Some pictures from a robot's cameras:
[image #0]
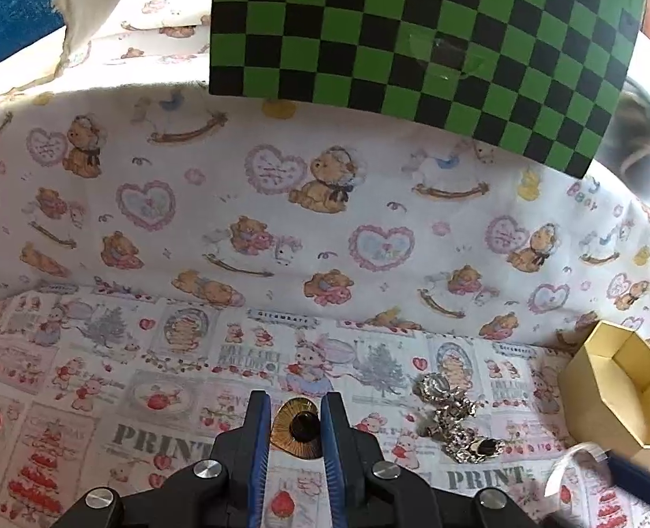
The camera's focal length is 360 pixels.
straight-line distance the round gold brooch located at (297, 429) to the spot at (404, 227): 119 mm
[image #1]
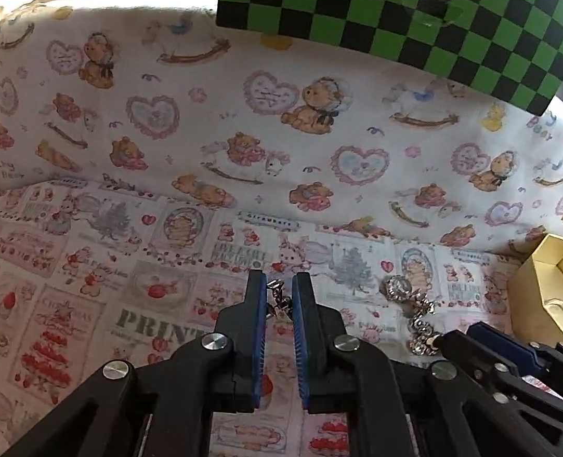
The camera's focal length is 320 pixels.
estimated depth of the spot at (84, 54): 141 mm
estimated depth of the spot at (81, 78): 153 mm
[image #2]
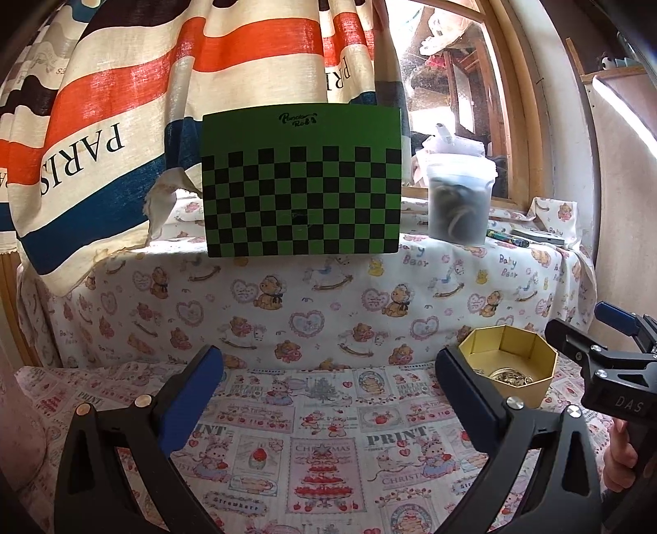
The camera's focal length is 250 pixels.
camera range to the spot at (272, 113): 174 mm
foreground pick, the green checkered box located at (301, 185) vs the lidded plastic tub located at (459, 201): the green checkered box
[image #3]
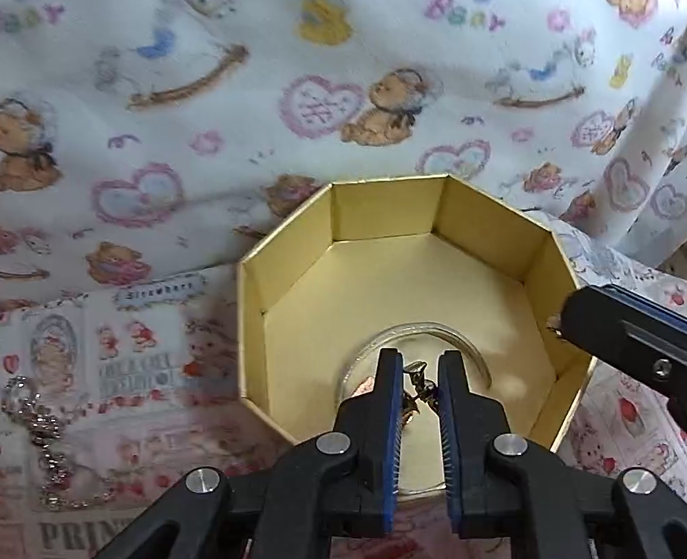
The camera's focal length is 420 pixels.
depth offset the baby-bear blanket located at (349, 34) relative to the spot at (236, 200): -49 mm
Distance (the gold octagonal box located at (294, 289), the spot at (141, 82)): 105 mm
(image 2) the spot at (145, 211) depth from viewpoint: 199 mm
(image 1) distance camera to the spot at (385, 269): 223 mm
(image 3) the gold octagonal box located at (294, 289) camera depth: 181 mm
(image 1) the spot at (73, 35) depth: 131 mm
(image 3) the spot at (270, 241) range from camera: 150 mm
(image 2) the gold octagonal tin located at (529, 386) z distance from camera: 160 mm
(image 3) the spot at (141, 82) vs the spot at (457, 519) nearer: the spot at (457, 519)
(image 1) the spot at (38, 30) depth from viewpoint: 124 mm
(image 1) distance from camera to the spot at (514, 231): 227 mm
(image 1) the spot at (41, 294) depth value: 162 mm
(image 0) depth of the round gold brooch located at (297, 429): 112 mm
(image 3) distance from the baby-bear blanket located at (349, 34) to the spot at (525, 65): 67 mm
